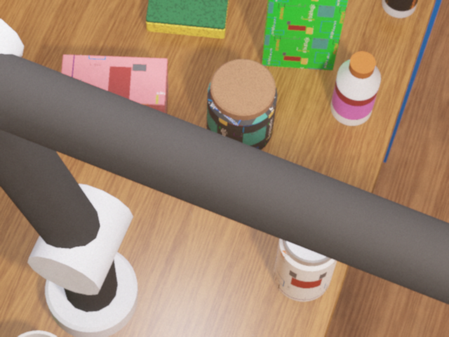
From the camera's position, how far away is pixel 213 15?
150.8 centimetres

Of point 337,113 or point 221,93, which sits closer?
point 221,93

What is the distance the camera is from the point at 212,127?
4.657 ft

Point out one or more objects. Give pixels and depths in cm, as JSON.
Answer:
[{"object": "jar", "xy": [242, 102], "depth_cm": 136.5}]

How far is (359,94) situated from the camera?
1.41 m

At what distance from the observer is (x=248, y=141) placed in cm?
141.3

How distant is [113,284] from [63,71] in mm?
274

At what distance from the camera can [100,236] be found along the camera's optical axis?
1.18 m

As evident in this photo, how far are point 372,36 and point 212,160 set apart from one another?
2.150 feet

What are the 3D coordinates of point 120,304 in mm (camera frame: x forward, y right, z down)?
(1332, -116, 152)

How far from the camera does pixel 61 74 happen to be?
37.86 inches

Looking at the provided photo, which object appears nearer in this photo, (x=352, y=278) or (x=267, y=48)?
(x=267, y=48)

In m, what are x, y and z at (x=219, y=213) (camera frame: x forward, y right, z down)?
(0.953, -0.004, 0.036)

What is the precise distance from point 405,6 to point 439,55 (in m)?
1.10

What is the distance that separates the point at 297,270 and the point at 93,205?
24.4cm

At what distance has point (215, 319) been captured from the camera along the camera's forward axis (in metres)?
1.36

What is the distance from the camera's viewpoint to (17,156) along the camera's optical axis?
3.384ft

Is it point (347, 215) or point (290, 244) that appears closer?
point (347, 215)
